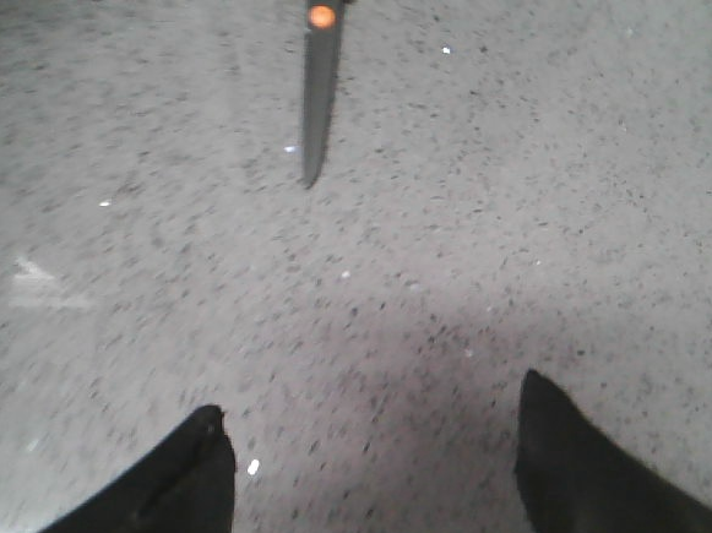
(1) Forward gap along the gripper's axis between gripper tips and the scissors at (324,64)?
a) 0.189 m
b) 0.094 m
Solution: a
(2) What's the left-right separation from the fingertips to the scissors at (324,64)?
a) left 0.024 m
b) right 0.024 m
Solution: a
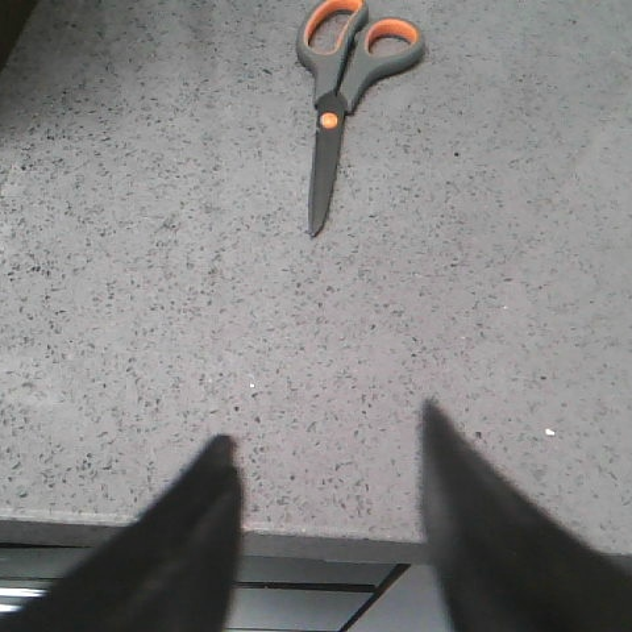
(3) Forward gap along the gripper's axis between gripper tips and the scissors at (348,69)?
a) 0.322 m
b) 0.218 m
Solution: a
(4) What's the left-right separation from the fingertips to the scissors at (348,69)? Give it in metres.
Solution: right 0.010 m
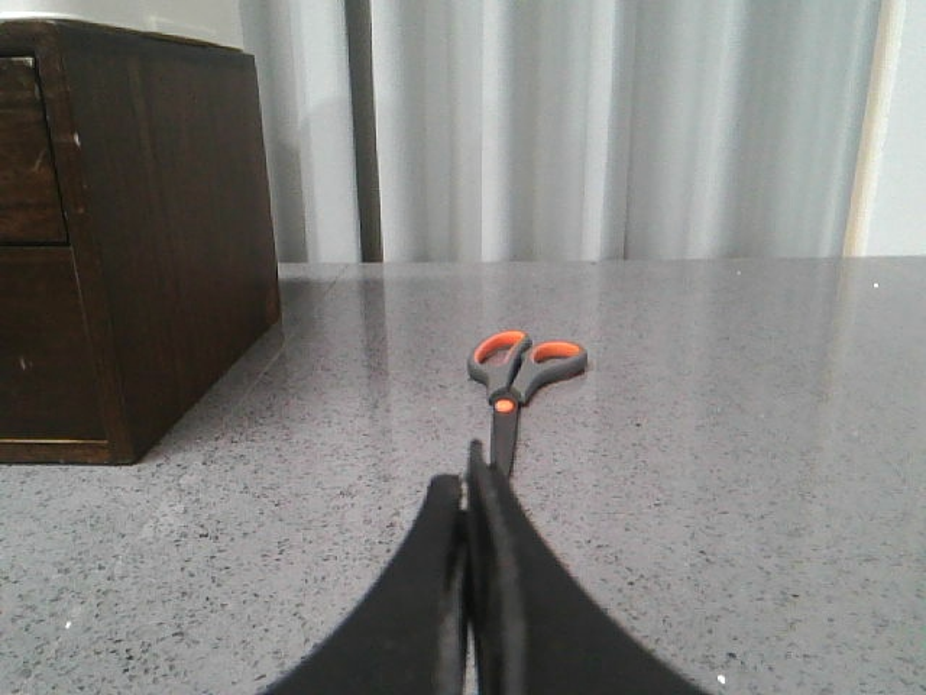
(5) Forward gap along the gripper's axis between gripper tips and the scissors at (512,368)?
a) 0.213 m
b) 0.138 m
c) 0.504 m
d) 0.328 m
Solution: d
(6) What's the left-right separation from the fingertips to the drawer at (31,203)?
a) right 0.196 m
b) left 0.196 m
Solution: b
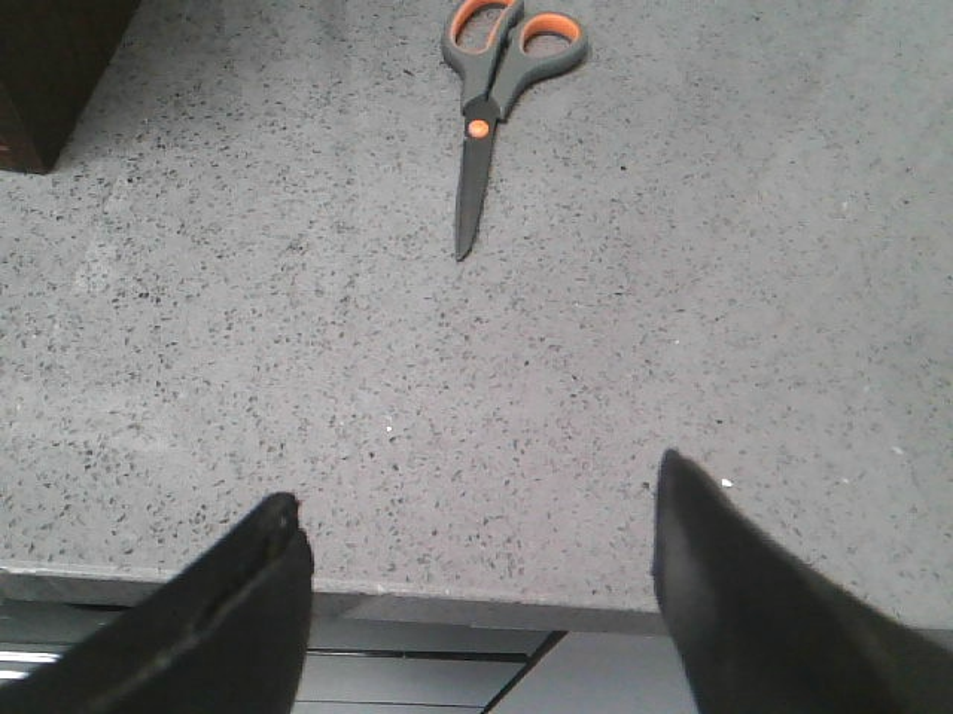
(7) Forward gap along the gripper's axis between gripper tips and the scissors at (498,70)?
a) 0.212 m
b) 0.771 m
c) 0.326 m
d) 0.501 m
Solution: c
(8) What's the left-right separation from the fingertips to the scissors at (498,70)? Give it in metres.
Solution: right 0.009 m
